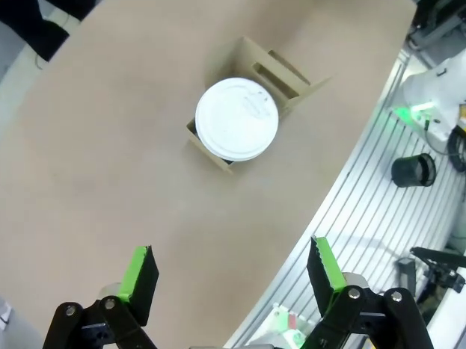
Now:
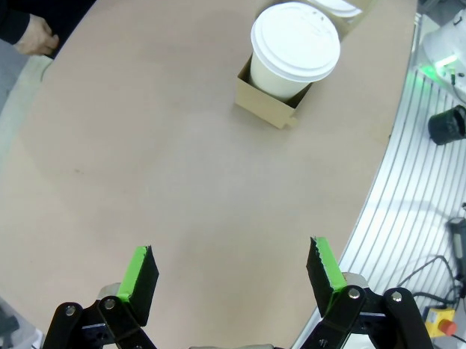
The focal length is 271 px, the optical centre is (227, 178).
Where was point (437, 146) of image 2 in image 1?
[398, 188]
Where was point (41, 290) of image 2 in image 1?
[14, 270]
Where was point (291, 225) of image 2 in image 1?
[229, 248]
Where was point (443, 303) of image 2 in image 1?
hidden
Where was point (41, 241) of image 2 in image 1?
[18, 228]
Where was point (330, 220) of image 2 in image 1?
[266, 249]
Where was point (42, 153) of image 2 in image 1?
[26, 152]
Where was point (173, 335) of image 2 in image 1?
hidden
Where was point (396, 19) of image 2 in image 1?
[372, 63]
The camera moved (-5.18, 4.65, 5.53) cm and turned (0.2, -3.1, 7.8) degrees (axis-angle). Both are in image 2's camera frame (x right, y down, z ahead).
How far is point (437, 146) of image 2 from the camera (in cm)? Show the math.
In image 1: (398, 188)
Lens distortion: too large to triangulate
Depth by eye ≈ 55.1 cm
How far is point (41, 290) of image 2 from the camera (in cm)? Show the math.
In image 1: (14, 270)
Lens distortion: too large to triangulate
Depth by eye ≈ 38.0 cm
